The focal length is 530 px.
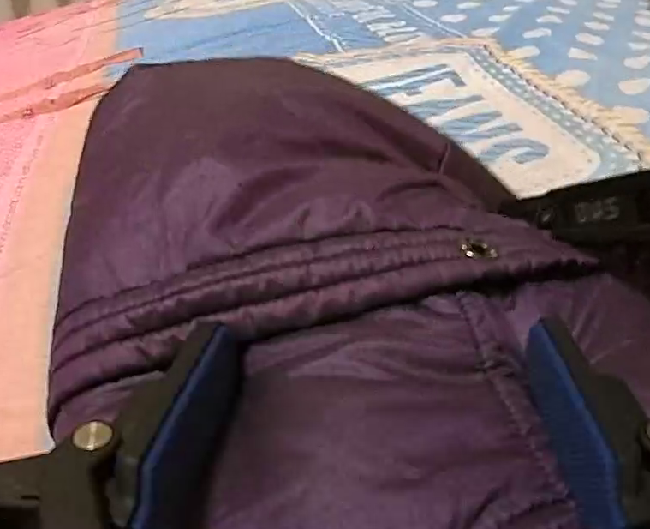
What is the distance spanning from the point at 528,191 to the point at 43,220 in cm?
31.3

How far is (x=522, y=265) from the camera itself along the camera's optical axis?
14.5 centimetres

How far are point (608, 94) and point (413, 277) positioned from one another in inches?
12.77

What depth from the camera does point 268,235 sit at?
15.6cm

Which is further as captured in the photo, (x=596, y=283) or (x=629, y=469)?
(x=596, y=283)

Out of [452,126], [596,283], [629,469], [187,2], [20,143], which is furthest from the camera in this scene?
[187,2]

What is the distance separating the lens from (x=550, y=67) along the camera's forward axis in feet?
1.33

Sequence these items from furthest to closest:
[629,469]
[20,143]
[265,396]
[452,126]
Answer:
[20,143] → [452,126] → [265,396] → [629,469]

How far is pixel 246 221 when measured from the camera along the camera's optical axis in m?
0.16

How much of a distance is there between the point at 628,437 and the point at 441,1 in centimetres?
63.0

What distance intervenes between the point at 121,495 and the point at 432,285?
96 millimetres

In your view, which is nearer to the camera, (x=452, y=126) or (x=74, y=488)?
(x=74, y=488)

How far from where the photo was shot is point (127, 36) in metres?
0.64

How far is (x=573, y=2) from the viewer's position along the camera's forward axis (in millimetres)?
543

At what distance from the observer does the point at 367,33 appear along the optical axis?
513 mm

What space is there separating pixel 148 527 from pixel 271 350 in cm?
6.7

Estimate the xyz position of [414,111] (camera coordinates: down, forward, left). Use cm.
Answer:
(-11.2, 36.5, -6.5)

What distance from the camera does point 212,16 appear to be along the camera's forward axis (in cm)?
64.8

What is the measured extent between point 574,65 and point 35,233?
458mm

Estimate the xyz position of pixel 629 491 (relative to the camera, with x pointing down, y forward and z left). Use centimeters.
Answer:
(3.7, 6.4, -4.5)

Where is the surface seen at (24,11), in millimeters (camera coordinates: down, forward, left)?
(-875, 1517, 1141)

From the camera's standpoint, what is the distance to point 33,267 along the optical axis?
28.4cm

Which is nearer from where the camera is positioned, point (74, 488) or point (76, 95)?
point (74, 488)
